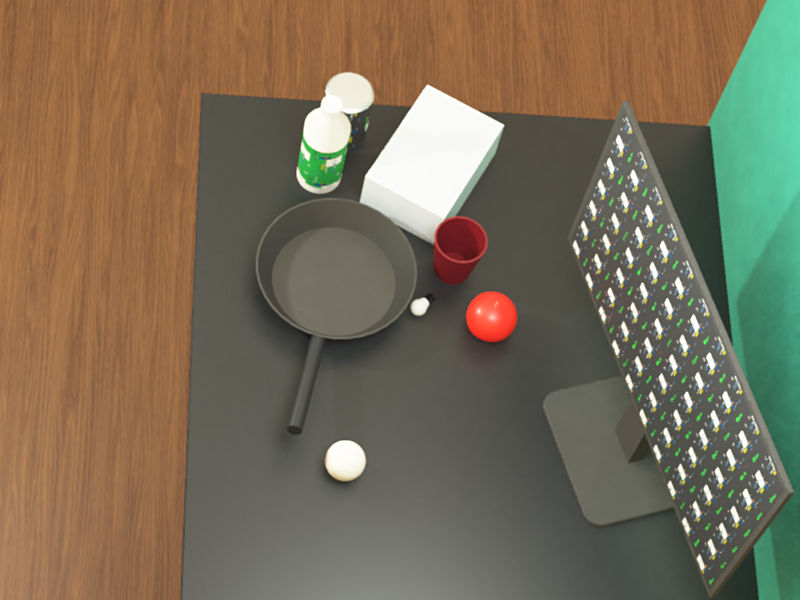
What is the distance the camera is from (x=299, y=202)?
3.122 m

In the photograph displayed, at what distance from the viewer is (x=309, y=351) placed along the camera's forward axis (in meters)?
2.948

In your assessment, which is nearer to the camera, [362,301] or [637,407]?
[637,407]

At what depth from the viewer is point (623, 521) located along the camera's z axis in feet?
9.616

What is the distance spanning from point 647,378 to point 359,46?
1564 millimetres

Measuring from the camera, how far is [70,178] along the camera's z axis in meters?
3.930

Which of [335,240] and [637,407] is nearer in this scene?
[637,407]

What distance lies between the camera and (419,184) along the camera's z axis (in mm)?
3067

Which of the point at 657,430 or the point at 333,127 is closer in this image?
the point at 657,430

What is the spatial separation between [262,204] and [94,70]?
1071 millimetres

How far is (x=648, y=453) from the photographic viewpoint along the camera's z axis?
2.984m

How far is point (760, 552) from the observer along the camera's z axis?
2912 millimetres

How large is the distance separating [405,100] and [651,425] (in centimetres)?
146.1

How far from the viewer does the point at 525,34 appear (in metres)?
4.242

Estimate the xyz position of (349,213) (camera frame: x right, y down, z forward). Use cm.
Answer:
(-7.6, -13.1, 309.1)

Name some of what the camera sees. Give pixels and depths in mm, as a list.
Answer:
- monitor (662, 378): 2748 mm
- ball (345, 460): 2865 mm

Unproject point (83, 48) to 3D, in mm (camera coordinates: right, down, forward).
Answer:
(-632, -502, 4078)

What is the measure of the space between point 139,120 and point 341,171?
1004 mm
